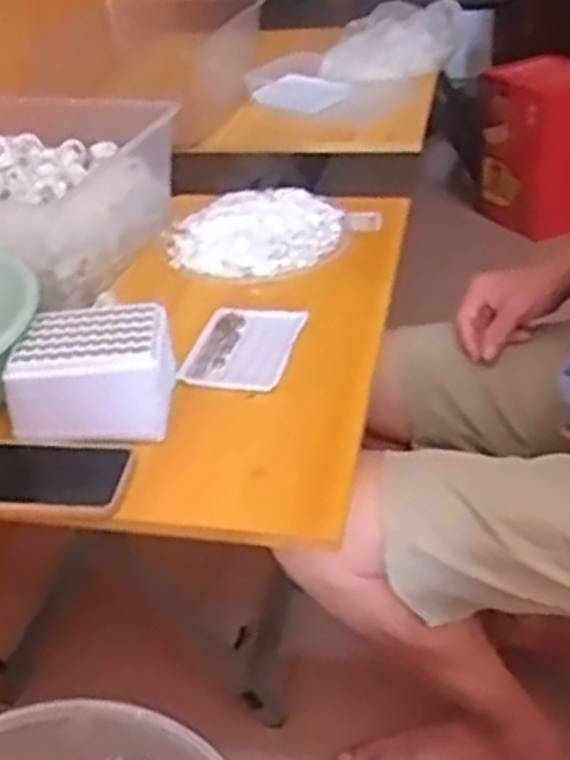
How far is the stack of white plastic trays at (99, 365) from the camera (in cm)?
84.0
